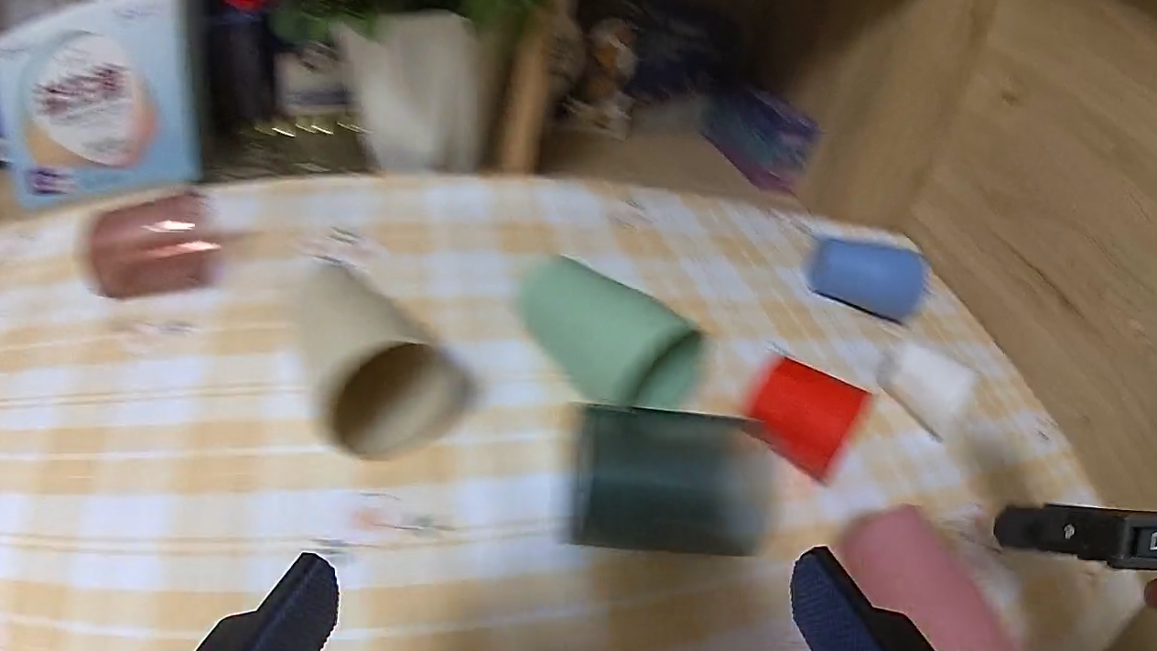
Q: If the photo is cropped starting at the upper edge, would the green cup located at (x=622, y=348) be removed before the pink cup located at (x=897, y=558)?
A: Yes.
Q: Seen by the camera, which item is not farther left, the pink cup located at (x=897, y=558) or the green cup located at (x=622, y=348)?
A: The pink cup.
Q: From the camera's view, which side of the pink cup located at (x=897, y=558) faces away from the green cup located at (x=622, y=348), right or left, so a sideways reach there won't hit the green cup located at (x=622, y=348)?
A: Right.
